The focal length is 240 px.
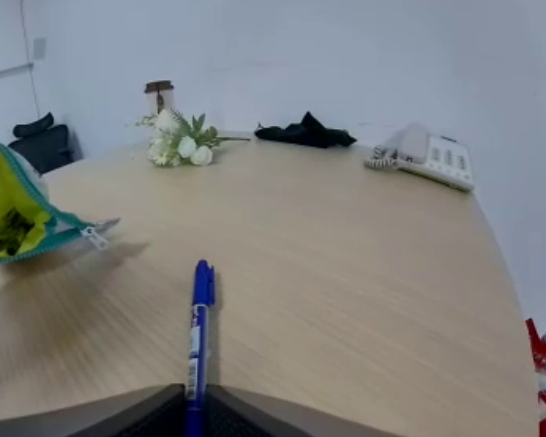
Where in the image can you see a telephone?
(418, 156)

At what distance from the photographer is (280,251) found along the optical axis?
0.217 metres

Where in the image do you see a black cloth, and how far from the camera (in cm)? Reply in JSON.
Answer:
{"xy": [314, 130], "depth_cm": 67.7}

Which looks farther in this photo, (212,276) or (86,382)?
(212,276)

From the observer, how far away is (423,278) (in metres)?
0.203

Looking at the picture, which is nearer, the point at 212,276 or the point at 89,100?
the point at 212,276

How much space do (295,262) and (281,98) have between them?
694 mm

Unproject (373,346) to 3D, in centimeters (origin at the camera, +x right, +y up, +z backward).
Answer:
(6.6, -7.5, -13.6)

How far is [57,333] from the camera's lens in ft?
0.346

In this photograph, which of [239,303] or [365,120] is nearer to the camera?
[239,303]

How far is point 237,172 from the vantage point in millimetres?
421

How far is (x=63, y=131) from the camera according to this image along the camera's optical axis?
1.360 metres

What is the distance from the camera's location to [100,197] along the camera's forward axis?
1.065 feet

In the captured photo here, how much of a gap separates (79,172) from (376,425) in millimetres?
701

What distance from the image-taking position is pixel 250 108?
2.685 ft

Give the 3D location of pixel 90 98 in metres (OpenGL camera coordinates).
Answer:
(-1.038, 0.811, -1.164)

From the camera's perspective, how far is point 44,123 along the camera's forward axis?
1317 mm

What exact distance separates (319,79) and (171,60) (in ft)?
1.960

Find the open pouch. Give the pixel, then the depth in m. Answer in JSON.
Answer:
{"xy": [2, 213], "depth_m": 0.117}

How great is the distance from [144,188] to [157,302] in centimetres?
26.8

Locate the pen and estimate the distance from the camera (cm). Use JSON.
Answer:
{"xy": [196, 344], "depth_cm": 10.9}
